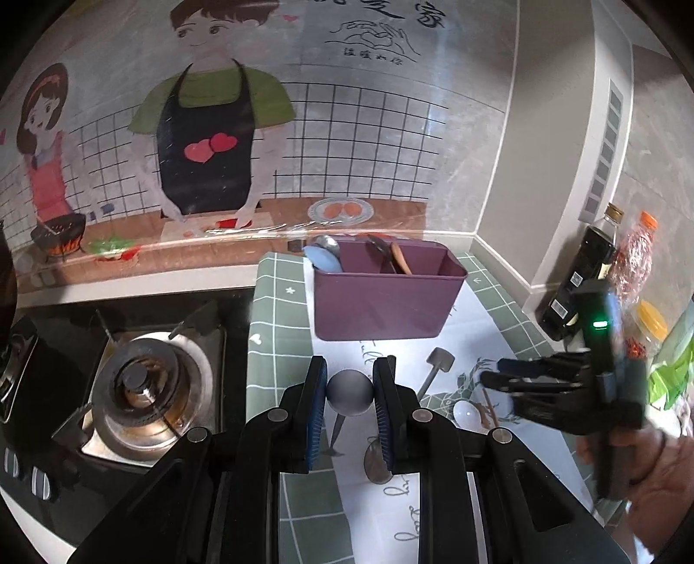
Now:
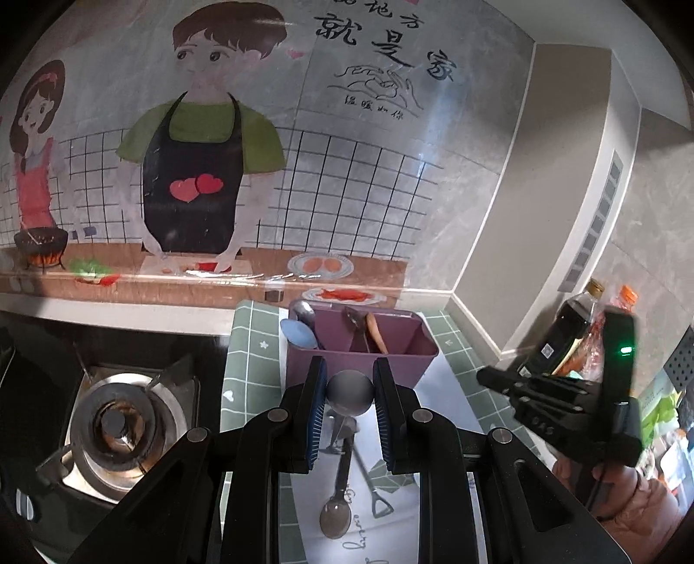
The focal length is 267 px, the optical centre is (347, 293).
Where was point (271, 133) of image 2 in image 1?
[278, 88]
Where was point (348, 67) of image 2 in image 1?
[342, 23]
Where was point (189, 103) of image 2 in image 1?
[195, 72]
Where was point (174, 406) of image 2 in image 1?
[199, 357]
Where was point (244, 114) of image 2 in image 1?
[250, 75]
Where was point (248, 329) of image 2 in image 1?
[273, 277]
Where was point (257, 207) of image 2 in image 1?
[272, 158]
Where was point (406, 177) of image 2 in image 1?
[414, 118]
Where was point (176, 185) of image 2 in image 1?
[190, 149]
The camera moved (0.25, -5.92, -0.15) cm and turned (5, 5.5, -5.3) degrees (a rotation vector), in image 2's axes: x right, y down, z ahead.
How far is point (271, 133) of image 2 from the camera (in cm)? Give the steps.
Same point in image 1: (278, 88)
Lens distortion: too large to triangulate
Depth: about 31.3 cm
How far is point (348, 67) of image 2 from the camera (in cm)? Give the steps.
Same point in image 1: (342, 23)
Lens distortion: too large to triangulate
Depth: about 27.5 cm
